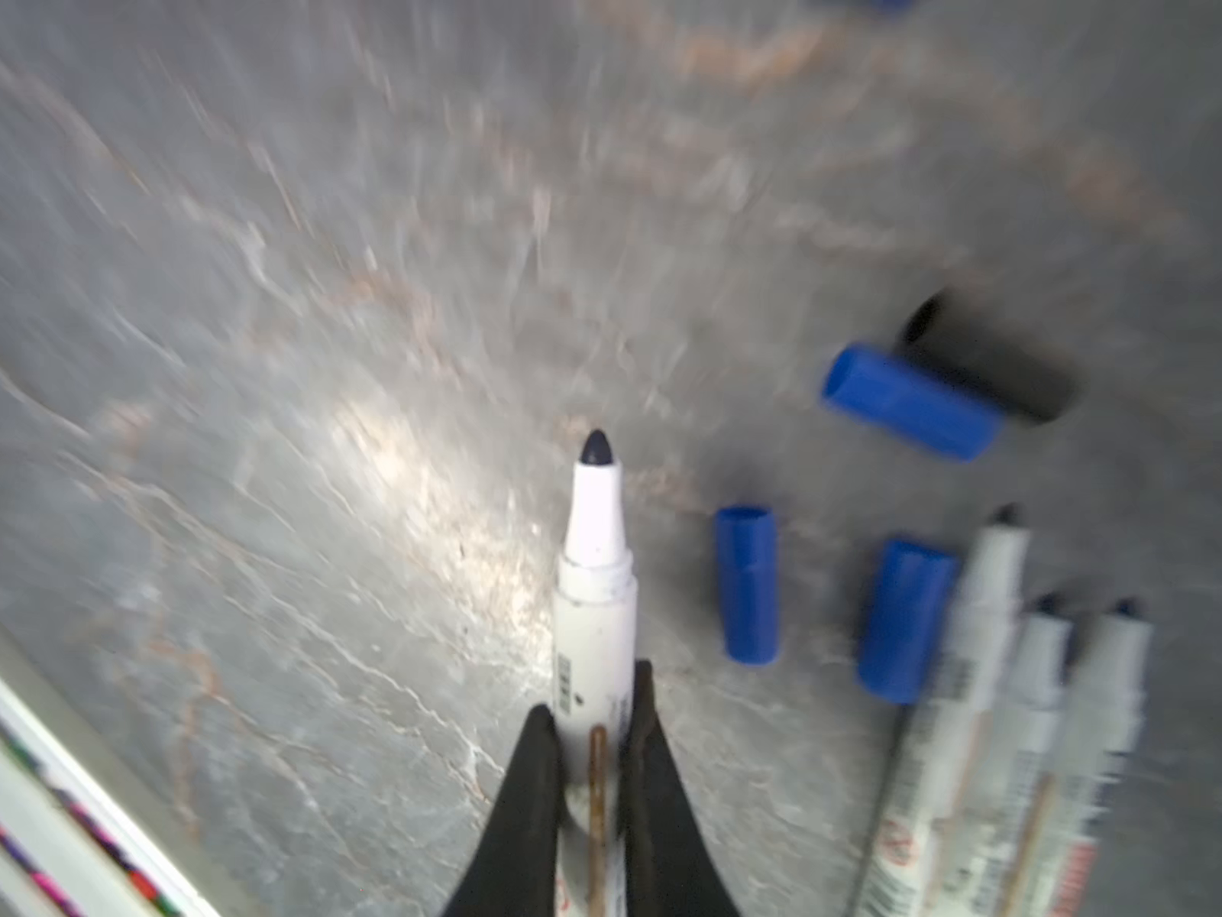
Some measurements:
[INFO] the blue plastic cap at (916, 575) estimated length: 3.5 cm
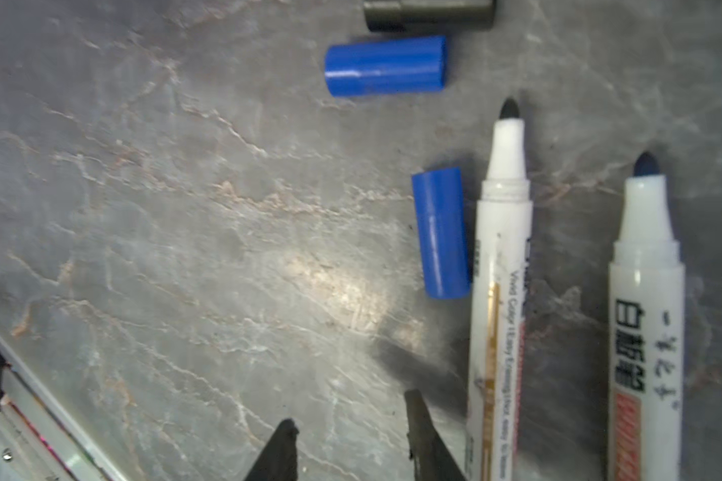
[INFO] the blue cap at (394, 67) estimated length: 3.5 cm
